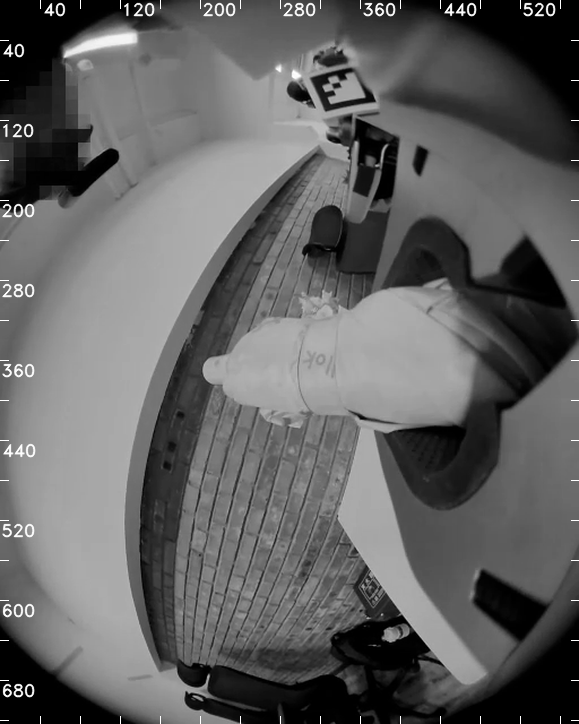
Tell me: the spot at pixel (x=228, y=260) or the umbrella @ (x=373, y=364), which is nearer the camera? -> It looks like the umbrella @ (x=373, y=364) is nearer.
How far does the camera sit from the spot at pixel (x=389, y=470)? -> Approximately 0.062 m.
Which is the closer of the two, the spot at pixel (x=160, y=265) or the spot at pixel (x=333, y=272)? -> the spot at pixel (x=160, y=265)
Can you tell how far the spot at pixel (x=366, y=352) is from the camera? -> Somewhere near 0.069 m.
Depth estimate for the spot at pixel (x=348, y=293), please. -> Its depth is about 0.712 m.
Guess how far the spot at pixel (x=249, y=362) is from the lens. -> Around 0.103 m.
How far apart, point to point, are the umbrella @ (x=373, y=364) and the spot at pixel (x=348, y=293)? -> 0.751 m or so.
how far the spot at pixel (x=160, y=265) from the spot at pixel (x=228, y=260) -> ~0.308 m
